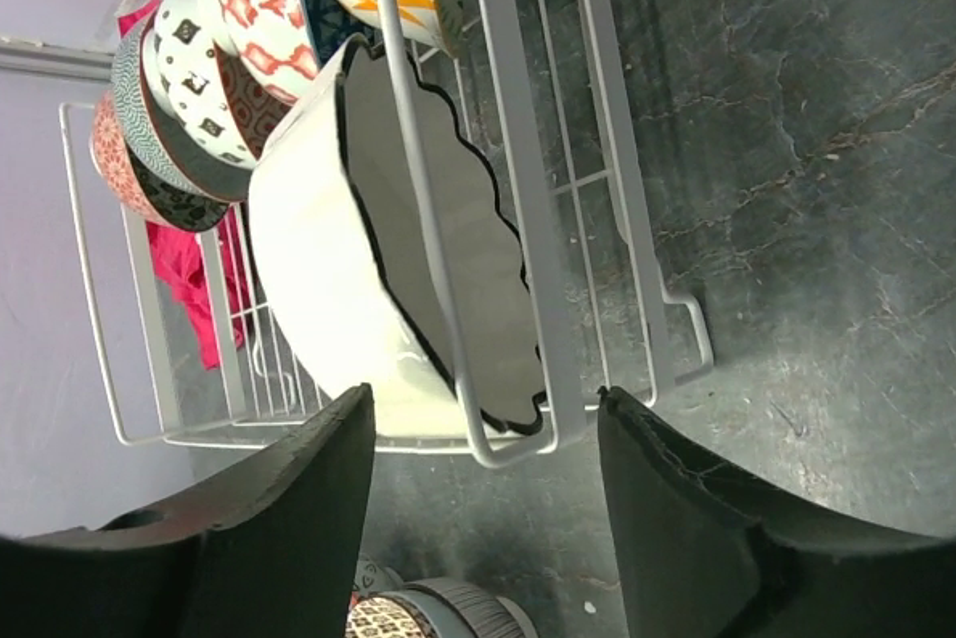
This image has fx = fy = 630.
**60 mm forward along the gripper axis — would that still leave it short of the white bowl located at column 349, row 270?**
no

**Is the gripper currently to the right of the white bowl located at column 349, row 270, so that it must move left?**
yes

